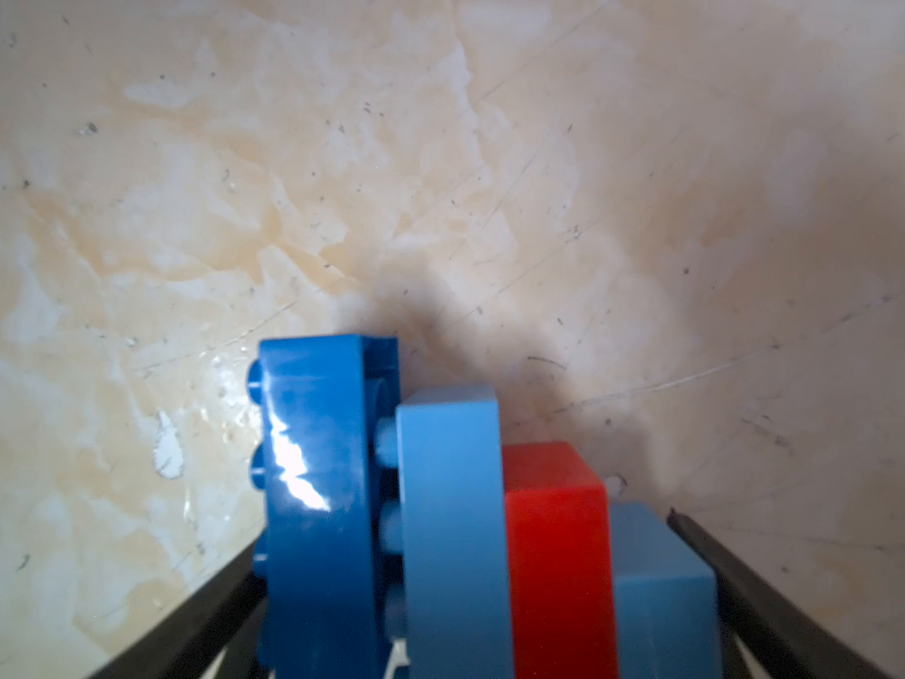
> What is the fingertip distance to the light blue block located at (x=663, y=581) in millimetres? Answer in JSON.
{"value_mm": 43}
